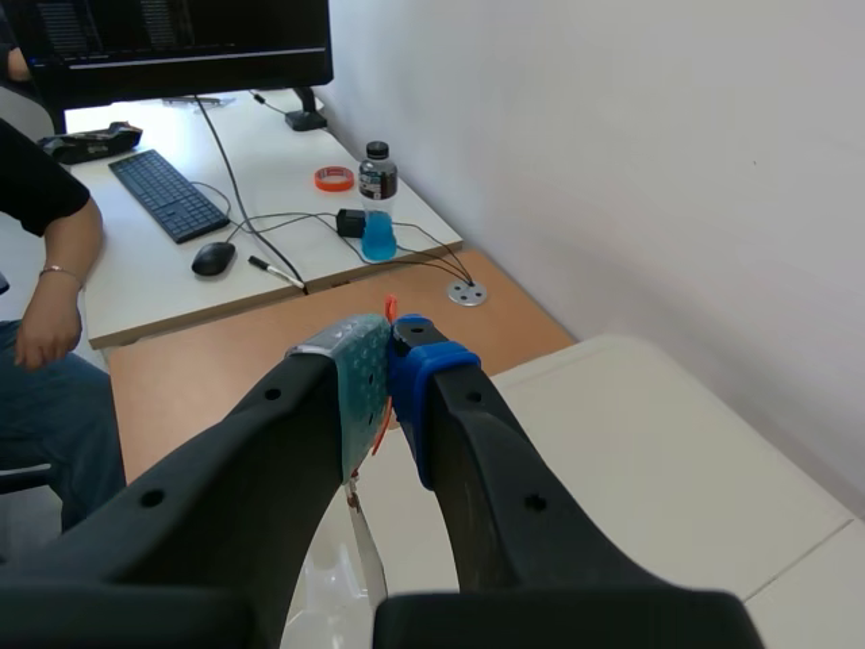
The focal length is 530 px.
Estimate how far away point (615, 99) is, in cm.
69.9
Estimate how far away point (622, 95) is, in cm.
68.9
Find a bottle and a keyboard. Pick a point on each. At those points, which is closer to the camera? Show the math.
Bottle: pixel (380, 176), depth ≈ 91.8 cm
Keyboard: pixel (157, 185), depth ≈ 116.7 cm
Compare the depths: 91.8 < 116.7
Answer: bottle
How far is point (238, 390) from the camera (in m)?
0.788
